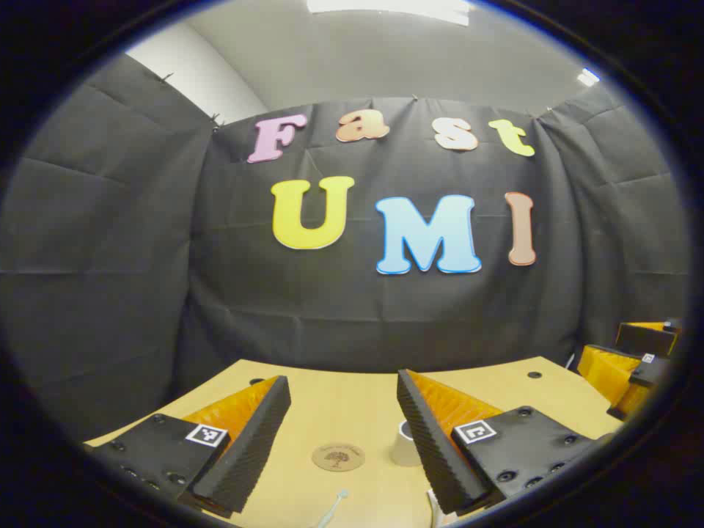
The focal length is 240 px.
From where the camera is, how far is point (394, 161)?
911 millimetres

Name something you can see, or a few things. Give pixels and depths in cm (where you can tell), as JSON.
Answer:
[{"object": "pale cup", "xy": [403, 442], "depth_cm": 28.0}, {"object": "wooden desktop", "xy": [342, 396], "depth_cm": 59.0}, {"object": "white toothbrush", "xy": [330, 513]}, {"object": "round brown coaster", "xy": [338, 457]}]

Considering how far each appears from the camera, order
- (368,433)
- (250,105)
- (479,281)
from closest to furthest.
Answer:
(368,433) → (479,281) → (250,105)

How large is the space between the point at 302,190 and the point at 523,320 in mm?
1138

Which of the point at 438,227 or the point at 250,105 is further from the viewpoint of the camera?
the point at 250,105

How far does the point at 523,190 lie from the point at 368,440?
1.200 meters

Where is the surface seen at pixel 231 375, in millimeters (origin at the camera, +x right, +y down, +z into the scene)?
(-407, 426, 636)

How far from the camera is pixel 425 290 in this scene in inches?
33.29

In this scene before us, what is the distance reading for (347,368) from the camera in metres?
0.849

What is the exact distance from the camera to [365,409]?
1.692 feet

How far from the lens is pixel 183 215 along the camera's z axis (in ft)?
3.117

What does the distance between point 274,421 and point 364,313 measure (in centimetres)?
78.2

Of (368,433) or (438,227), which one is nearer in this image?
(368,433)

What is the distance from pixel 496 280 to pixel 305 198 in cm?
87.2

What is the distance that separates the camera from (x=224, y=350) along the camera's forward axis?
2.976 ft

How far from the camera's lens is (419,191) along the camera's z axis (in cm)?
88.7

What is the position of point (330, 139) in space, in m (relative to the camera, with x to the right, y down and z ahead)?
(-0.096, -0.667, 0.962)

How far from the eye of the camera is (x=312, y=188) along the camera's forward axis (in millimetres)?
943
